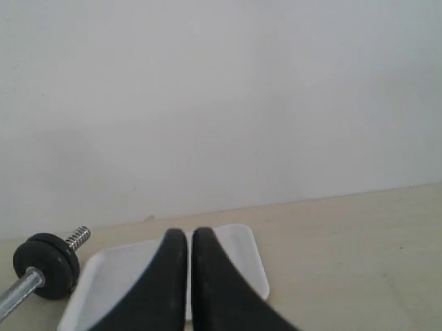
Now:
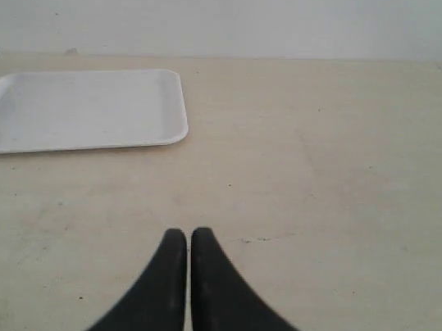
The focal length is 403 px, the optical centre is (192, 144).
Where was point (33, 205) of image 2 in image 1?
out of view
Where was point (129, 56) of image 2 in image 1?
[202, 215]
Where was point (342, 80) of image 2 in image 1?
[416, 210]
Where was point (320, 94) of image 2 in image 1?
[397, 229]
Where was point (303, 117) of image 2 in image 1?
[384, 258]
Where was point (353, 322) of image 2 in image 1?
out of view
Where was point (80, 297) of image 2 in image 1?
out of view
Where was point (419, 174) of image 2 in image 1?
out of view
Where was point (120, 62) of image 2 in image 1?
[193, 222]
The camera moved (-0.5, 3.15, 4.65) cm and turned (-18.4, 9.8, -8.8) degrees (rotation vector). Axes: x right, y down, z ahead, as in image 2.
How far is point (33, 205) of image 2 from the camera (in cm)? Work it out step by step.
Same point in image 1: out of view, so can't triangulate
Estimated depth ≈ 38.1 cm
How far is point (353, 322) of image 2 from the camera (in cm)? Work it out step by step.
Same point in image 1: out of view, so can't triangulate
Estimated depth ≈ 28.6 cm
